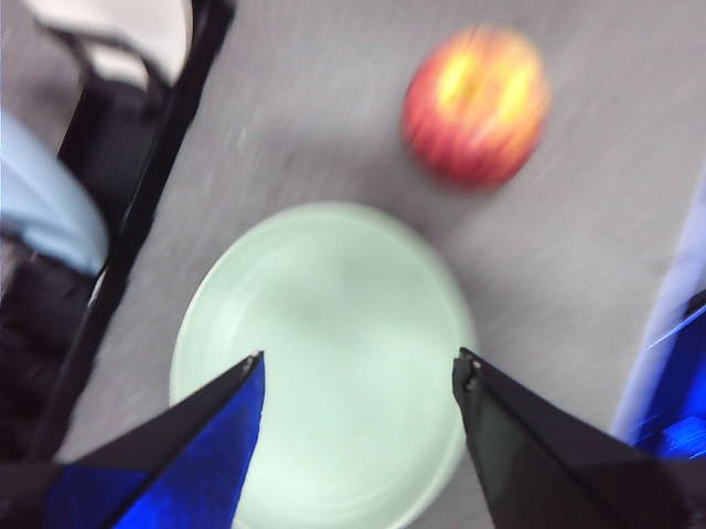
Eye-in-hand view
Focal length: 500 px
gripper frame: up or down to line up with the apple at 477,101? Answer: up
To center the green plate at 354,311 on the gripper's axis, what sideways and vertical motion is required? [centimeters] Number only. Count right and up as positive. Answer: -0.4, -6.8
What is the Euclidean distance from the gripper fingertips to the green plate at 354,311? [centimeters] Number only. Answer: 18.8
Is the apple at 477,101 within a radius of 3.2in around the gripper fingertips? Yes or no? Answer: No
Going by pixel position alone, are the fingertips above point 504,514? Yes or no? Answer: Yes
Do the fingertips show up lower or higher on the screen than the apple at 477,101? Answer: Lower
